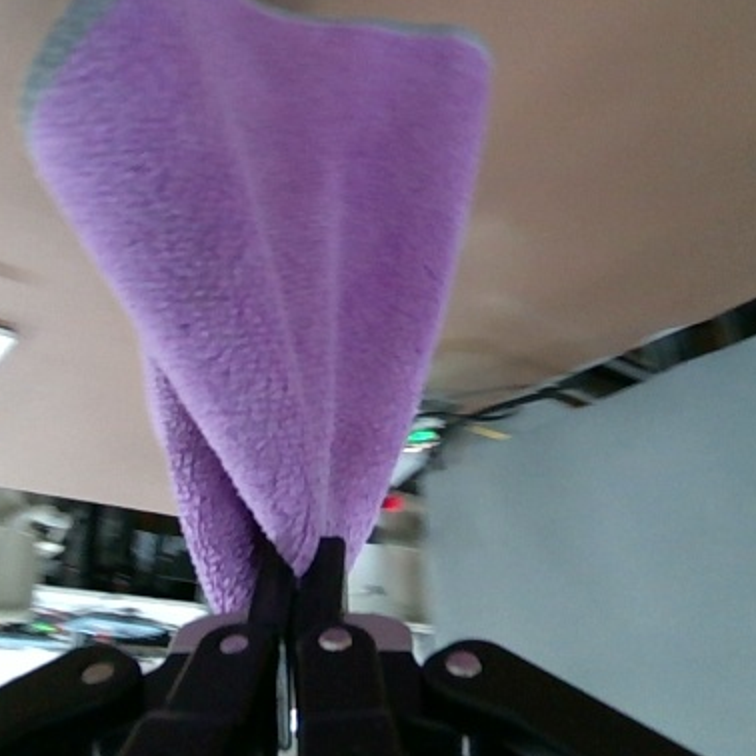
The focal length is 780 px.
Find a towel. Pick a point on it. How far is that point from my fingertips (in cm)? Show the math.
Where the fingertips would meet: pixel (305, 572), depth ~ 16.4 cm
Towel: pixel (337, 173), depth ~ 21.7 cm
Forward = object depth - fingertip depth = 21.7 - 16.4 = 5.3 cm
Right of the fingertips ~ 0.5 cm
Down from the fingertips ~ -9.3 cm
Distance = sqrt(forward**2 + right**2 + down**2) = sqrt(5.3**2 + 0.5**2 + (-9.3)**2) = 10.7 cm
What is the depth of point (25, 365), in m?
0.943
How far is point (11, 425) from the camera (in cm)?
109.8
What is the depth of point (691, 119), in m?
0.615
